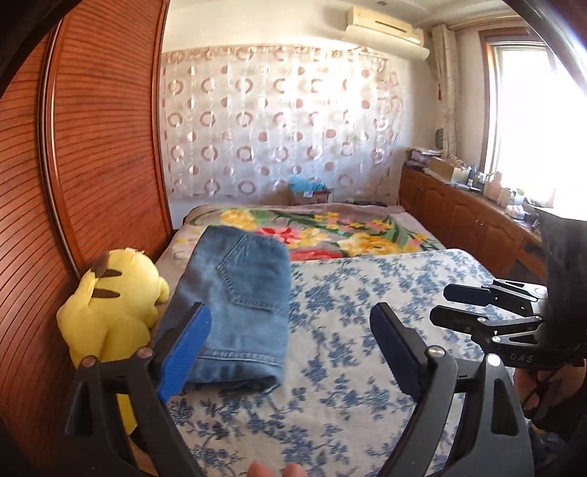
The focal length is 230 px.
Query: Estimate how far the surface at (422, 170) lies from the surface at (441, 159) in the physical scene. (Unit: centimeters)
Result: 25.2 cm
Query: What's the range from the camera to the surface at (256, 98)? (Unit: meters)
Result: 1.628 m
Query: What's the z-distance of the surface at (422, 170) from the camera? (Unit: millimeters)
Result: 1813 mm
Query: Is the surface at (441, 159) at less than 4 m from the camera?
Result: yes
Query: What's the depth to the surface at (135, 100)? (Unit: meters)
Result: 0.638 m
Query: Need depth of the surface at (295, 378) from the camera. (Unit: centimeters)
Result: 24.0 cm
